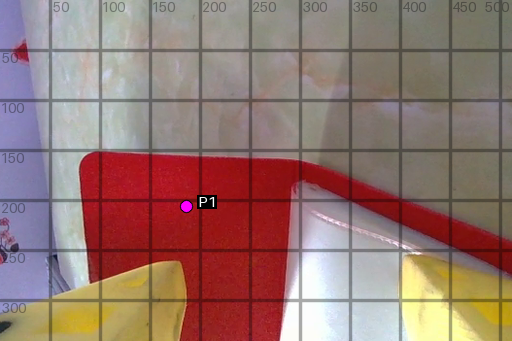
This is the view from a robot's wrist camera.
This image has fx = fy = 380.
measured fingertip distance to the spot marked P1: 48 millimetres
